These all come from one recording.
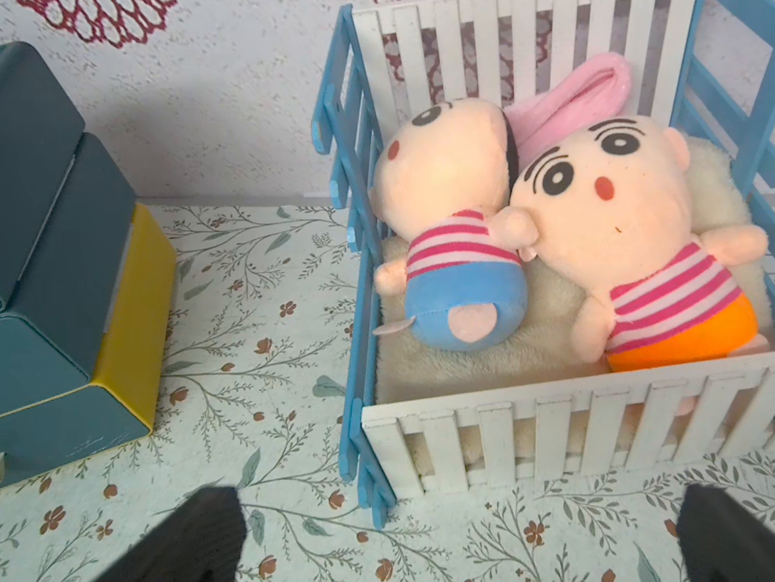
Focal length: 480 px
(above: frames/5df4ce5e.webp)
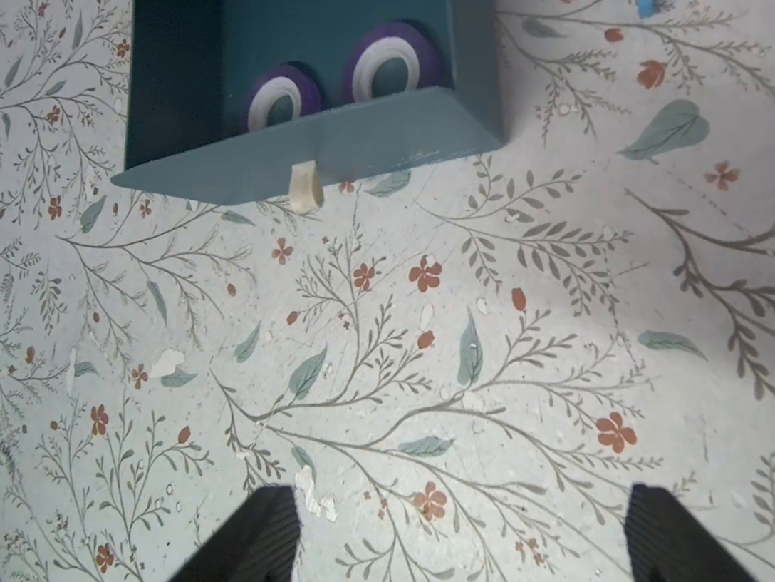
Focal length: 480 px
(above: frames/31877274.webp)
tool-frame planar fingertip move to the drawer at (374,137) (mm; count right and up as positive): [-38, 35]
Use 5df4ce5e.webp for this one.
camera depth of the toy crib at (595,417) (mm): 274
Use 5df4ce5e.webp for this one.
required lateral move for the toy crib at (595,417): right
